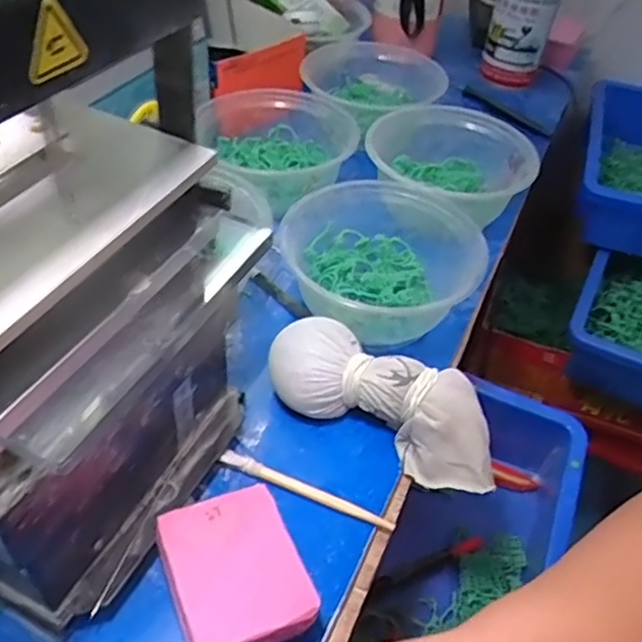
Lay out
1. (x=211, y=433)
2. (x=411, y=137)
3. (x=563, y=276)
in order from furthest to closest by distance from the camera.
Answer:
(x=563, y=276)
(x=411, y=137)
(x=211, y=433)

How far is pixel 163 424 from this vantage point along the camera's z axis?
0.324 metres

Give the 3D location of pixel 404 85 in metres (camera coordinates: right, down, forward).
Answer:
(0.087, -0.243, 0.663)

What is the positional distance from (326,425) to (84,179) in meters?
0.207

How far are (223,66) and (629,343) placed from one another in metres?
0.484

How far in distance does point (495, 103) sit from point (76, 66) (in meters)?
0.597

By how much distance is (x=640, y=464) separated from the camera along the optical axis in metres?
0.759

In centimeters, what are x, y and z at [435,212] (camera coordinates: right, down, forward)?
(8.3, -7.8, 46.4)

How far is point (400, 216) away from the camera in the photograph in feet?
1.555

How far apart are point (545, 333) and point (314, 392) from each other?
1.586 feet

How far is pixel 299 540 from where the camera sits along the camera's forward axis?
1.111 feet

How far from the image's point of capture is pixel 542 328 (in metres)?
0.766

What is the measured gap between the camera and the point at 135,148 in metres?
0.266

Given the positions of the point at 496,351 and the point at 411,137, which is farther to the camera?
the point at 496,351

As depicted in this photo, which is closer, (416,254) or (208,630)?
(208,630)

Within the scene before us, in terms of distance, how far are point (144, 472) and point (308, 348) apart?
0.372 ft

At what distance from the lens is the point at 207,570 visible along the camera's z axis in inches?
11.64

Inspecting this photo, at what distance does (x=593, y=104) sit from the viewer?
74.0 cm

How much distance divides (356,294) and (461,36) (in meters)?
0.463

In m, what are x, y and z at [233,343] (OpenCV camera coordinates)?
(-0.059, 0.015, 0.434)

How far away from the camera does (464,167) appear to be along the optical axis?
22.12 inches

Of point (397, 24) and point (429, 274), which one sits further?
point (397, 24)

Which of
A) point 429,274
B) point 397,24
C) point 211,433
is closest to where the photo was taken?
point 211,433
